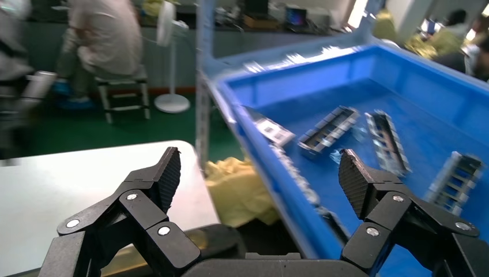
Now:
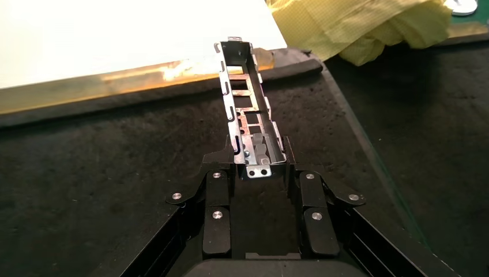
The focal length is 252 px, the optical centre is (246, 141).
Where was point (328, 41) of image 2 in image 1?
[246, 209]
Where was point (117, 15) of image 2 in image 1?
[90, 193]
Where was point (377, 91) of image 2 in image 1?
[281, 246]
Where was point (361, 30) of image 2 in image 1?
[265, 205]
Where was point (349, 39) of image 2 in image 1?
[259, 210]
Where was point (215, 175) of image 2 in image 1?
on the gripper
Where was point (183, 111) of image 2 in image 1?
out of view
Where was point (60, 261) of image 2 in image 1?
out of view
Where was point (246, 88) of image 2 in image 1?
out of view
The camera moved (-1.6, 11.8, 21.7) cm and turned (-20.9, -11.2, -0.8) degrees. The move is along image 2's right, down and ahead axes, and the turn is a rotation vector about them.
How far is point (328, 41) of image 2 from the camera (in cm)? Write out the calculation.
Same point in image 1: (246, 209)
Lens distortion: small
Without the rotation = (246, 209) rotated by (20.9, 11.2, 0.8) degrees = (295, 116)
Parallax in y = 116 − 41 = 75 px
Pixels from centre = 116 − 141 = -25 px
Depth = (focal length × move down − pixels from centre × move ahead) ÷ parallax = (252 × 11.8 − (-25) × 21.7) ÷ 75 = (2973.6 − (-542.5)) ÷ 75 = 3516.1 ÷ 75 = 46.9 cm
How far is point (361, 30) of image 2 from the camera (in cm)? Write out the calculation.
Same point in image 1: (265, 205)
Lens distortion: small
Without the rotation = (265, 205) rotated by (20.9, 11.2, 0.8) degrees = (315, 113)
Parallax in y = 113 − 30 = 83 px
Pixels from centre = 113 − 141 = -28 px
Depth = (focal length × move down − pixels from centre × move ahead) ÷ parallax = (252 × 11.8 − (-28) × 21.7) ÷ 83 = (2973.6 − (-607.6)) ÷ 83 = 3581.2 ÷ 83 = 43.1 cm
